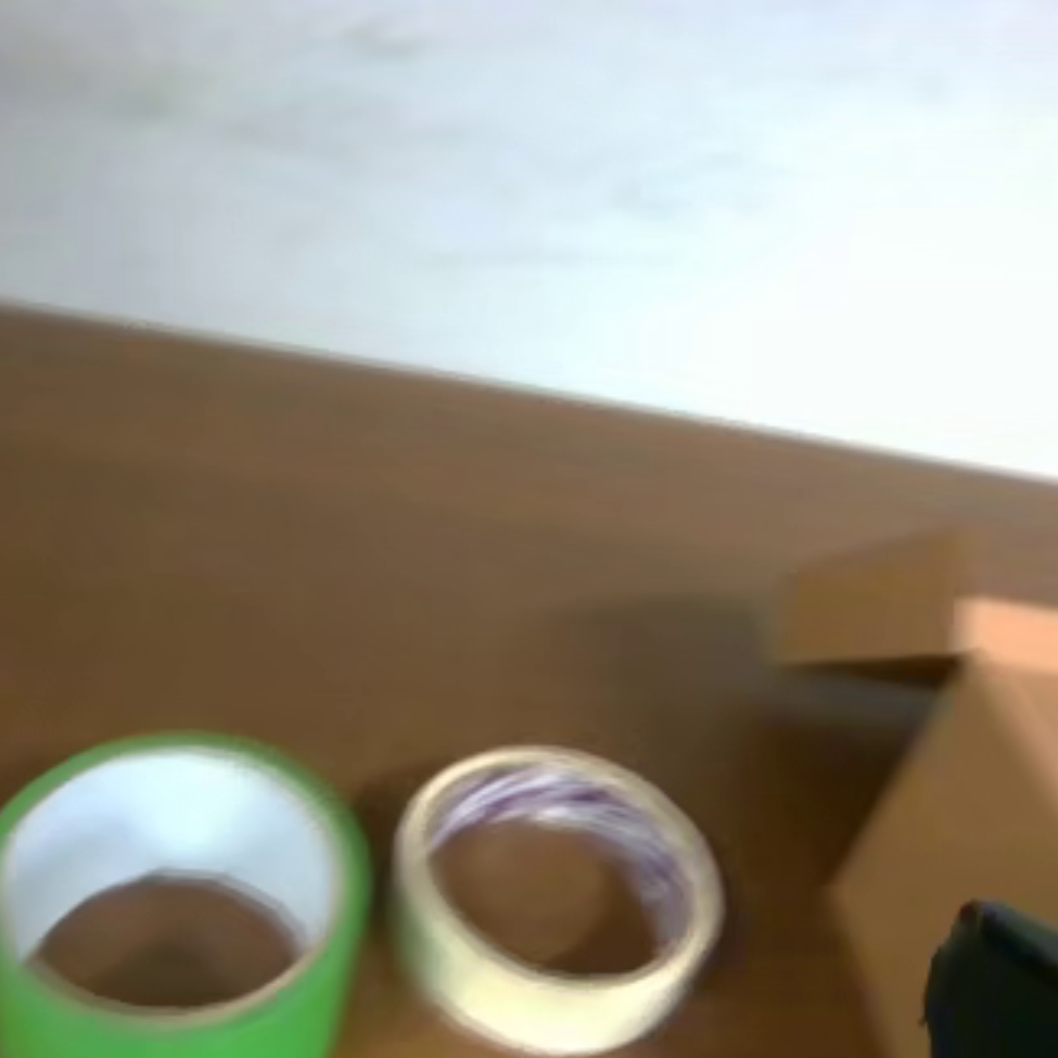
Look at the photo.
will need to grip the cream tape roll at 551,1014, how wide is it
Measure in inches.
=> 3.4 inches
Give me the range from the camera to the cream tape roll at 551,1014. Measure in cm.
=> 26.9 centimeters
